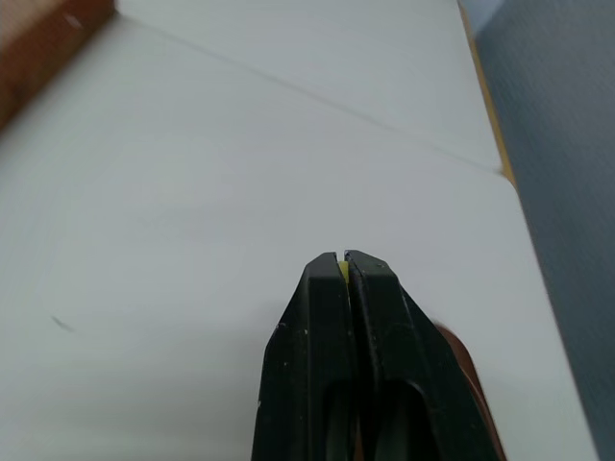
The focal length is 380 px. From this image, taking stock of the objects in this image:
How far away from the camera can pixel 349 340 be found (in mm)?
63

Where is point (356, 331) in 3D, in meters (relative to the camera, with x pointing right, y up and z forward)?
(0.010, -0.018, 0.069)

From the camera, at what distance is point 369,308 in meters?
0.067

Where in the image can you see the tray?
[470,375]

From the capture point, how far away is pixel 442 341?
0.209 ft

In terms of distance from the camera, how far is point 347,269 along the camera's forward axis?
0.274 ft

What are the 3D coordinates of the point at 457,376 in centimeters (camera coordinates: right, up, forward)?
(2.5, -2.3, 5.9)

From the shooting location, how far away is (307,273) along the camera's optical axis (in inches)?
3.06

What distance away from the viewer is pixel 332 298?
0.229 ft

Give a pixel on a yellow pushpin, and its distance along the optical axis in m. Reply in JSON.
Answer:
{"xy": [344, 272], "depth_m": 0.083}

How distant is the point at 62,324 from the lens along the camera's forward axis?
123mm

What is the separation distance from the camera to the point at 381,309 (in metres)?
0.067
